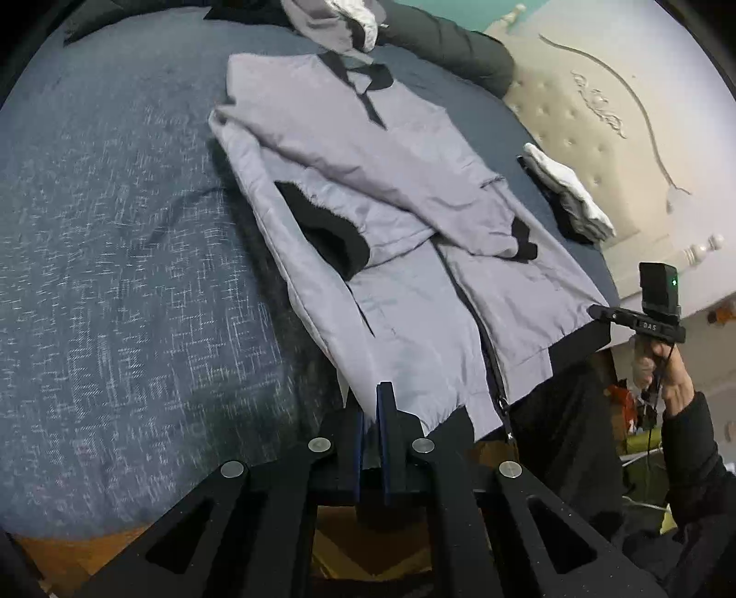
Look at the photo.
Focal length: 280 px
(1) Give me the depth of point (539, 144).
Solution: 0.873 metres
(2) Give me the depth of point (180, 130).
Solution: 0.210 metres
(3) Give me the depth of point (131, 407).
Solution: 0.133 metres
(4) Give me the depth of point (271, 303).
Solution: 0.209 metres
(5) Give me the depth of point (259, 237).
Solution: 0.223 metres
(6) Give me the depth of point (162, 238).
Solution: 0.179 metres
